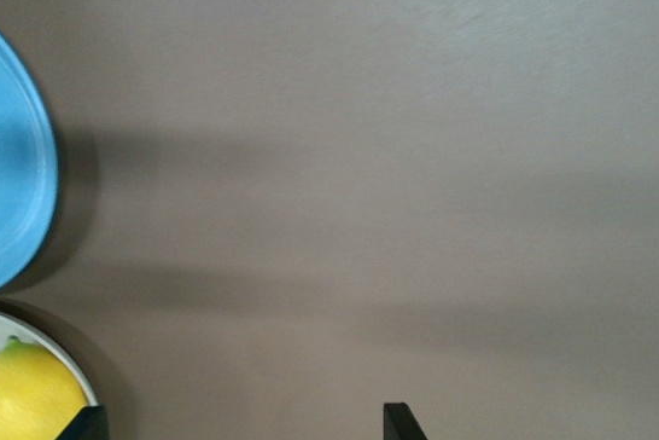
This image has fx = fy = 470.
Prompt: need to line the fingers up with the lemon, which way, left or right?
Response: Left

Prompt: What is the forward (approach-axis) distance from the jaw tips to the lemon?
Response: 5.0 inches

